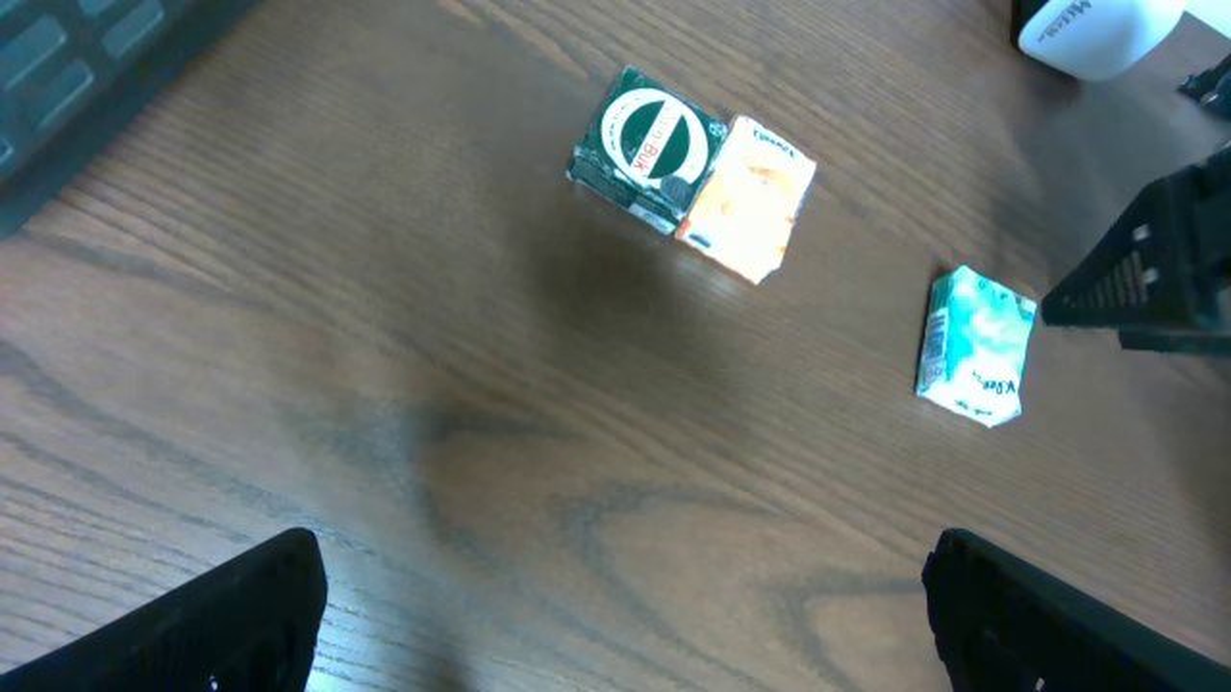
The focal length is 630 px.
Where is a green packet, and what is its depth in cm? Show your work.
Pixel: (647, 147)
Edge pixels: (594, 118), (703, 184)
Span in pixels = √((703 - 594)² + (184 - 118)²) = 127 px
Real span ≈ 6.2 cm
Depth = focal length × real span / span in pixels = 630 × 6.2 / 127 = 30.8 cm
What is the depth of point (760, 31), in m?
0.381
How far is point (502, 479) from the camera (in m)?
0.273
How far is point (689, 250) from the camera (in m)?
0.328
